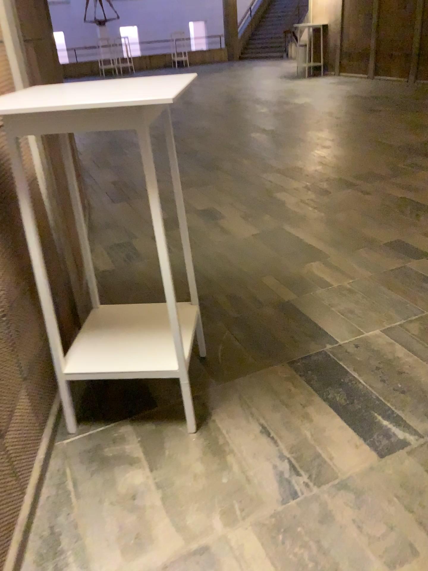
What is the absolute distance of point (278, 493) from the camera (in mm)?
1498

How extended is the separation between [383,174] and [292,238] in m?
1.60

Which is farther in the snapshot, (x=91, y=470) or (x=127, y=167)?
(x=127, y=167)

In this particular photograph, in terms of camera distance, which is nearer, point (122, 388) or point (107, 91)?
point (107, 91)

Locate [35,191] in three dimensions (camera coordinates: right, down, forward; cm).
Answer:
(-77, -38, 205)

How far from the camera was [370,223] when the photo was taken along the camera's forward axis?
3.36 meters

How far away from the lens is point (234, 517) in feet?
4.71

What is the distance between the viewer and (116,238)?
340cm

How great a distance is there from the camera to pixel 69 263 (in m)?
2.11

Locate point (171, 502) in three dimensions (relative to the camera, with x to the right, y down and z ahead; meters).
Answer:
(-0.13, 0.70, 1.50)

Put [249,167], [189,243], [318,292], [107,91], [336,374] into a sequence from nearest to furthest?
[107,91]
[336,374]
[318,292]
[189,243]
[249,167]

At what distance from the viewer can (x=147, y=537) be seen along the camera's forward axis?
140cm

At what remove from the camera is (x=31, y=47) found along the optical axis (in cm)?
238

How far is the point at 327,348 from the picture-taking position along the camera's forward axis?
2145mm

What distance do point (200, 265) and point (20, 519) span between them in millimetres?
1797

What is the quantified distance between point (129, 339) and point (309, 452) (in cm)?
77

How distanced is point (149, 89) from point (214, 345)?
1.21 m

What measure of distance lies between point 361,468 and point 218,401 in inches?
23.1

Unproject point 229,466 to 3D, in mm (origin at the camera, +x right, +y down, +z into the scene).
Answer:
(56, 633, 1603)

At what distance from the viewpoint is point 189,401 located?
5.70 ft

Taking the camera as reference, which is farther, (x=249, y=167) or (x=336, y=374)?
(x=249, y=167)

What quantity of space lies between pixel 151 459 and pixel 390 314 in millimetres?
1367

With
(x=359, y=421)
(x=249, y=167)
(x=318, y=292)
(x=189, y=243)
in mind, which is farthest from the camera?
(x=249, y=167)
